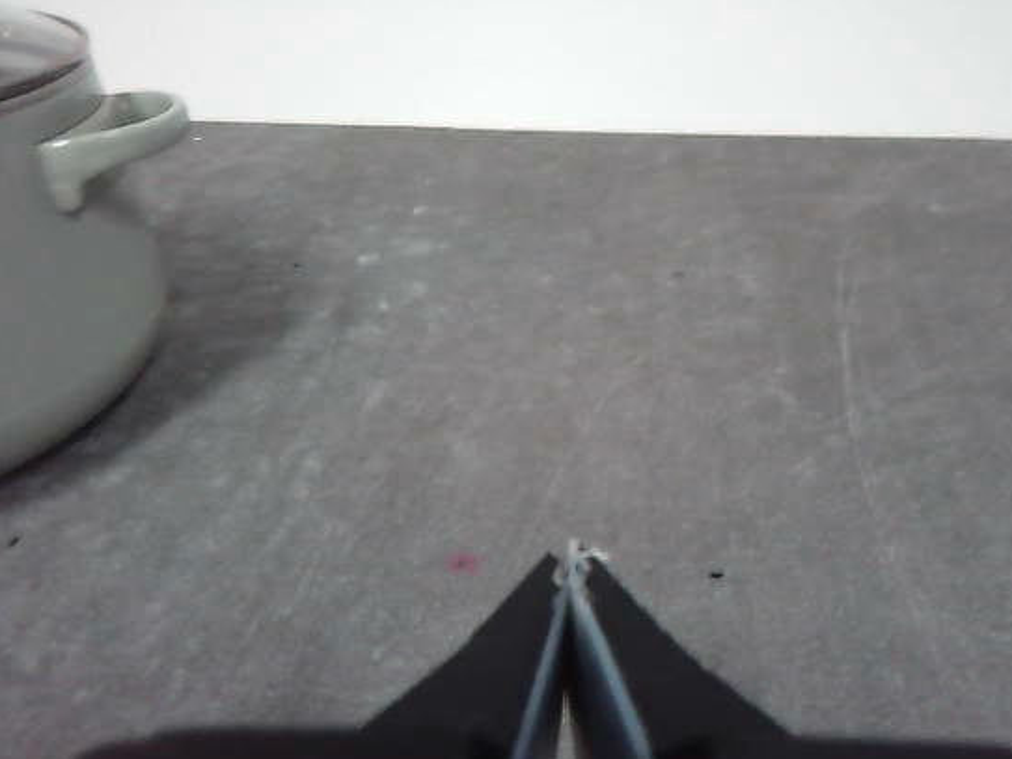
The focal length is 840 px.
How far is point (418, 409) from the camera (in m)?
0.38
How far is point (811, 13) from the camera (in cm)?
66.7
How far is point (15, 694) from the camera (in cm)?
25.0
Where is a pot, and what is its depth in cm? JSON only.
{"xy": [64, 280], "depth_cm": 30.9}
